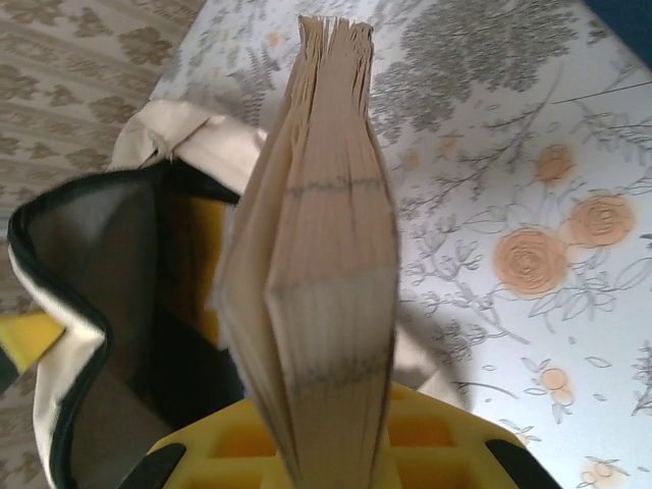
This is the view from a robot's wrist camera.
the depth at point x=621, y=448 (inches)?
I'd say 8 in.
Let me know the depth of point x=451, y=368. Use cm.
I'd estimate 26 cm.
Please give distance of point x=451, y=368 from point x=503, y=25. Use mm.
I get 216 mm.
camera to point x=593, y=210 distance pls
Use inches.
Its depth is about 8 in.
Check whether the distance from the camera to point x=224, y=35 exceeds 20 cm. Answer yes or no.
yes
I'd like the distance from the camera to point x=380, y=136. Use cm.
Its depth is about 30 cm.
